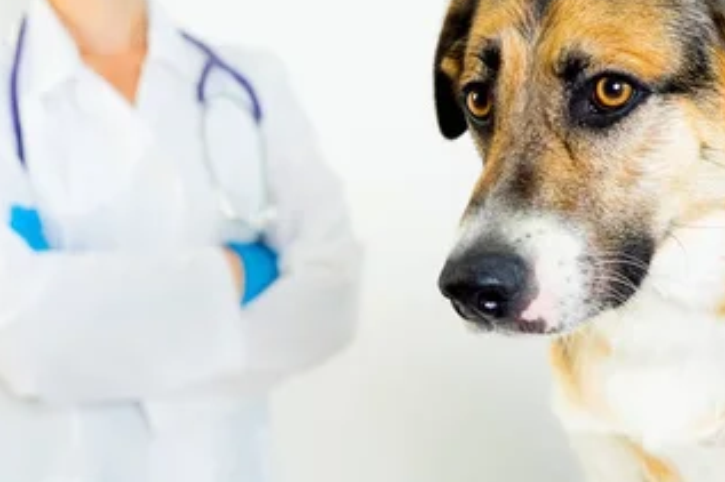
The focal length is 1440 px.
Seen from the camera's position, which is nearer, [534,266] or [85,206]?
[534,266]

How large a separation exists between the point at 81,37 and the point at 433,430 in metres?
0.84

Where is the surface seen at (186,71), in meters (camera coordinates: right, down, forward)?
(-0.25, -0.24, 2.04)

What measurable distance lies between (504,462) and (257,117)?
28.2 inches

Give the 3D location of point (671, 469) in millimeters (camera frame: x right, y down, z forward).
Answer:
(308, 228, 1439)

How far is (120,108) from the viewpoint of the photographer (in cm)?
196

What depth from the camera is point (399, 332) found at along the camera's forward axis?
2.34m

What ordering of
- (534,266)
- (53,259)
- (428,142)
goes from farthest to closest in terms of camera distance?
1. (428,142)
2. (53,259)
3. (534,266)

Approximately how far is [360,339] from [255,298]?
43cm

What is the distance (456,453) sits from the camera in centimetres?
234

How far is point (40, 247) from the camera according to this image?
6.18 ft

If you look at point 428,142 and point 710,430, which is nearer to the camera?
point 710,430

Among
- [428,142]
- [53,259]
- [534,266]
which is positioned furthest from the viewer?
[428,142]

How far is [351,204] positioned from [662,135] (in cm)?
103

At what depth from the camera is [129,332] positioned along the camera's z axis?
6.04 ft

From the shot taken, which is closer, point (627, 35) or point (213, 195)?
point (627, 35)

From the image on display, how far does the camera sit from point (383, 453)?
2.36 meters

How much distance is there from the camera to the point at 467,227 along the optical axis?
128cm

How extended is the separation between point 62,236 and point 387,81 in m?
0.63

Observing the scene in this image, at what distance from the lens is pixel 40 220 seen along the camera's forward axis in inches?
75.1

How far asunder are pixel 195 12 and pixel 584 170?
1.12 m

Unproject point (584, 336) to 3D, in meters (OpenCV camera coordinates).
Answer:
(0.23, 0.10, 1.48)

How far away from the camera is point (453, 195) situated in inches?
88.5
